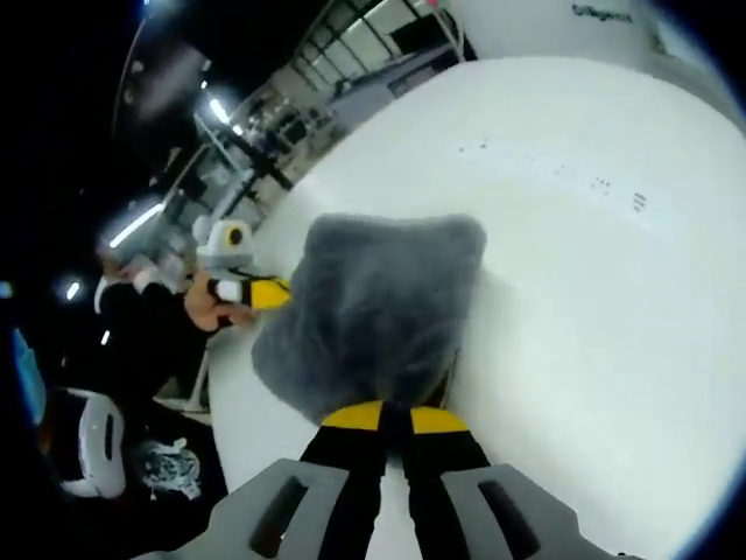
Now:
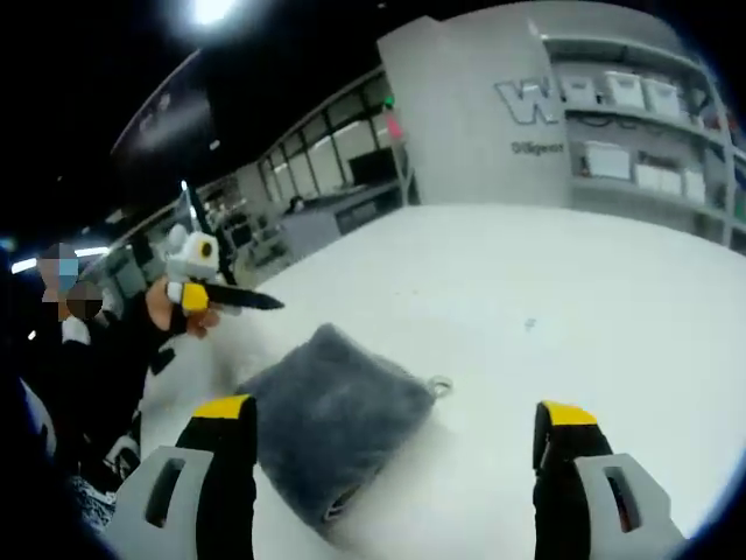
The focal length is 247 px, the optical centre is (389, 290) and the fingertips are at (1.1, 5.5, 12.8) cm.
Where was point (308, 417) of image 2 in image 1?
[338, 321]
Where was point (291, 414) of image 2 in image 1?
[318, 327]
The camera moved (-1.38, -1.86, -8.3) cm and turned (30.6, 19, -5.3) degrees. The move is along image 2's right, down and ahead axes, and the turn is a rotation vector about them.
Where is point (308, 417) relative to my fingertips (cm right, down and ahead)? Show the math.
In image 1: (338, 321)
Lens distortion: too large to triangulate
Estimated depth ≈ 17.5 cm
Right of the camera ≈ -6.7 cm
Down from the camera ≈ 10.3 cm
Offset = (right, down, depth) − fingertips = (-6.7, 10.3, 17.5) − (1.1, 5.5, 12.8) = (-7.8, 4.8, 4.7) cm
Between the fingers? no
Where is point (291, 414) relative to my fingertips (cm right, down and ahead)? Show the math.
In image 1: (318, 327)
Lens distortion: large, but it has little effect on this depth
Corrected for the turn = (318, 327) rotated by (-30.6, -19, 5.3) degrees = (159, 504)
Parallax in x = 159 − 291 = -132 px
Pixels from centre = 159 − 389 = -230 px
Depth = (focal length × move right − pixels from centre × move ahead) ÷ parallax = (247 × (-1.38) − (-230) × (-8.3)) ÷ (-132) = (-340.86 − 1909) ÷ (-132) = -2249.86 ÷ (-132) = 17.0 cm
Right of the camera ≈ -7.9 cm
Down from the camera ≈ 10.0 cm
Offset = (right, down, depth) − fingertips = (-7.9, 10.0, 17.0) − (1.1, 5.5, 12.8) = (-9.0, 4.5, 4.2) cm
Between the fingers? no
